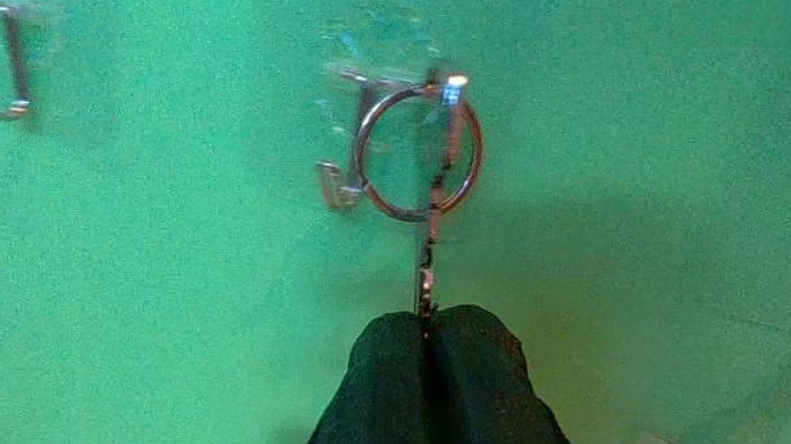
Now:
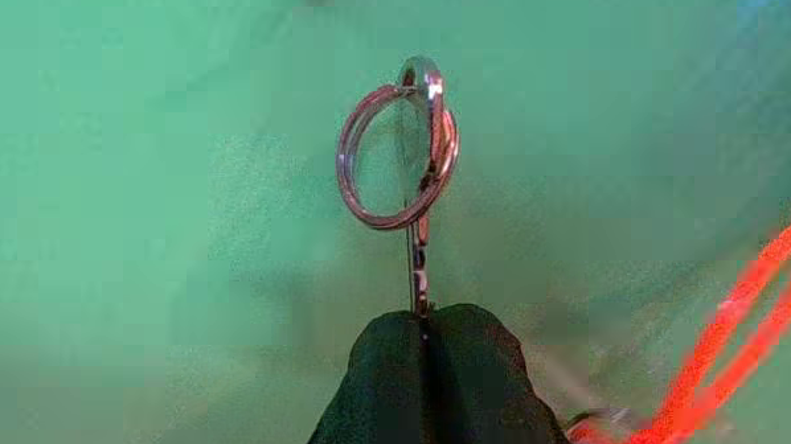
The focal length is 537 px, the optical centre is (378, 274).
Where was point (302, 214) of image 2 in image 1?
hidden
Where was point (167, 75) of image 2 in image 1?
[252, 298]
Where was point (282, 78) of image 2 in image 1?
[348, 284]
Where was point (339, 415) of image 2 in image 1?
on the gripper
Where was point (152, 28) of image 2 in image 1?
[232, 264]
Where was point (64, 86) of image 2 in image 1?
[171, 321]
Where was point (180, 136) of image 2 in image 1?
[274, 343]
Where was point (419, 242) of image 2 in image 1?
moved
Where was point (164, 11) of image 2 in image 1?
[239, 250]
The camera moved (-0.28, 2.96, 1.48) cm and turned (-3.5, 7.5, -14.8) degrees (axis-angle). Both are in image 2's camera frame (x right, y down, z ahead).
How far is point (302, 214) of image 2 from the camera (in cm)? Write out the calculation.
Same point in image 1: hidden, so can't triangulate
Depth: about 11.0 cm
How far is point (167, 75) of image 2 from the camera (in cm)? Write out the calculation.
Same point in image 1: (252, 298)
Lens distortion: small
With the camera's turn undone = (252, 298) rotated by (3.5, -7.5, 14.8) degrees = (178, 222)
Parallax in y = 222 - 75 = 147 px
Pixels from centre = 222 - 274 = -52 px
Depth = (focal length * move down - pixels from centre * move ahead) / parallax = (537 * 2.96 - (-52) * 1.48) / 147 = (1589.52 - (-76.96)) / 147 = 1666.48 / 147 = 11.3 cm
